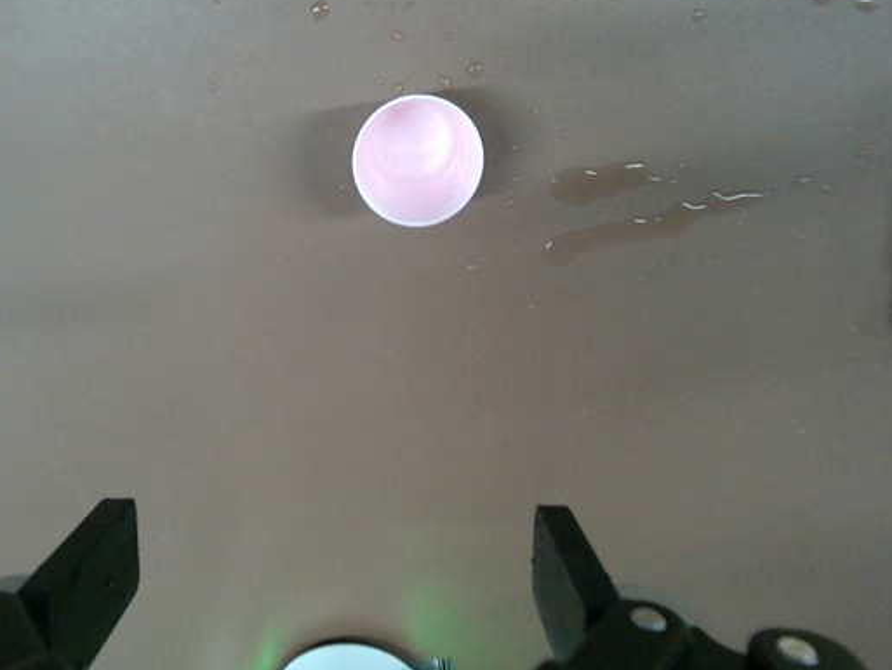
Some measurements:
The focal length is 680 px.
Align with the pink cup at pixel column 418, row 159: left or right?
right
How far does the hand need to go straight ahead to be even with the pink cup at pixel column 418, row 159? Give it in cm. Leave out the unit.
30.0
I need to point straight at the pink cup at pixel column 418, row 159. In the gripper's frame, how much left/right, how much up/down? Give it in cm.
right: 3.6 and up: 12.2
